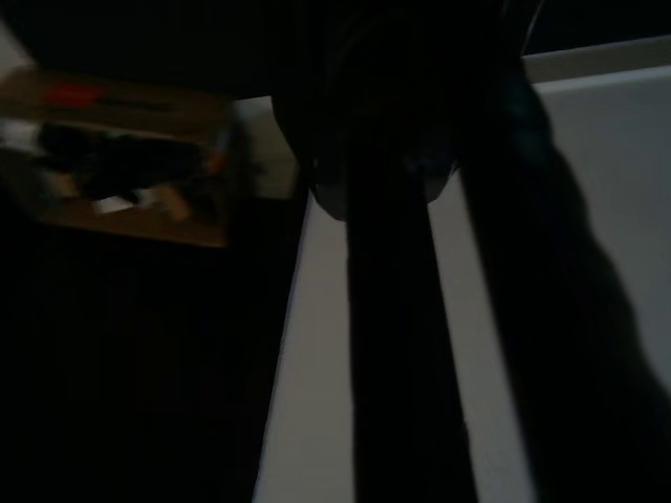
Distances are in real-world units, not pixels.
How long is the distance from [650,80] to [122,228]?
933 mm

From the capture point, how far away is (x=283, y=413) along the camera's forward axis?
1.268 feet

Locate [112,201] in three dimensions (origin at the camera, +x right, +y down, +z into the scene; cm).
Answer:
(-44.9, -11.3, 82.7)

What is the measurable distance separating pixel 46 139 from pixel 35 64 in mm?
209

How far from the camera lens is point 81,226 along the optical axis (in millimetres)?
832

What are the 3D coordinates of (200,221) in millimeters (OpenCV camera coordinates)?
(-277, -75, 842)

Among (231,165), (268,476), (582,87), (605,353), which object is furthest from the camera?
(231,165)

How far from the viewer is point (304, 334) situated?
0.435 m

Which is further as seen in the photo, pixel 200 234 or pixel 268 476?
pixel 200 234

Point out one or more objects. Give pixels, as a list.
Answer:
- dark pole (404, 345)

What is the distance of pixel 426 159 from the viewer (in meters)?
0.070

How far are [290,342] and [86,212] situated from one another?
25.71 inches

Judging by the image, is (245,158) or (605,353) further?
(245,158)

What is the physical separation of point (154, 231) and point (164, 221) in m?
0.027

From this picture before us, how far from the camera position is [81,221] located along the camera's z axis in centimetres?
83.8

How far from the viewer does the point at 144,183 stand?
30.12 inches

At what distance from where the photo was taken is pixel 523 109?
69mm

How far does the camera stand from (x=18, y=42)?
0.738 m
